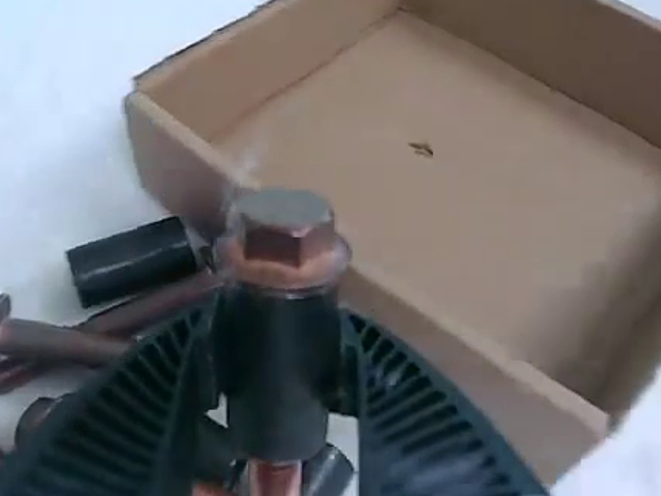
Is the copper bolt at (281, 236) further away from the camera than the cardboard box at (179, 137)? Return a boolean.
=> false
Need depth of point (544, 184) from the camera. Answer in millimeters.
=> The camera is 250 mm from point (544, 184).
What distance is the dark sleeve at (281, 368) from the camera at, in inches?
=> Roughly 4.4 in.
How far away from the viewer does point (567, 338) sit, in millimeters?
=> About 212 mm from the camera.
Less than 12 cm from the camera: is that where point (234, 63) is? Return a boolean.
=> false
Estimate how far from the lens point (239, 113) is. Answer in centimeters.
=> Point (239, 113) sits about 24.3 cm away.
